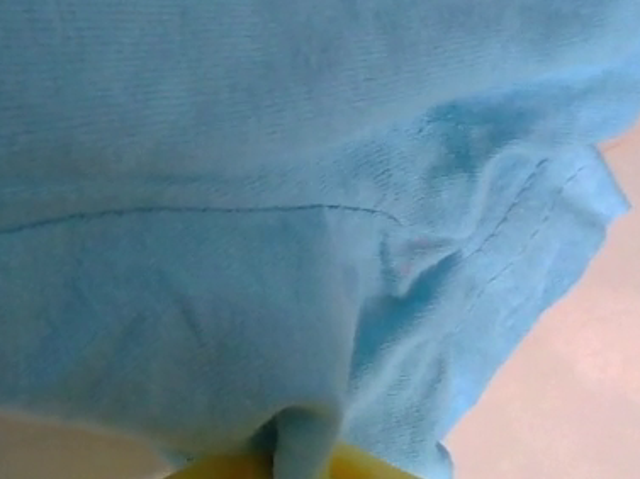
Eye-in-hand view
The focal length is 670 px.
The distance between the lens and point (547,403) is 137mm.
Seen from the camera, point (355,384) lies further off than point (87,53) by about 27mm.
The scene depth at point (34,90) is 75mm.
The 3D distance between point (501,338) and point (34,90) comes to 90mm.
Seen from the camera, point (639,338) lies at a depth of 147mm.
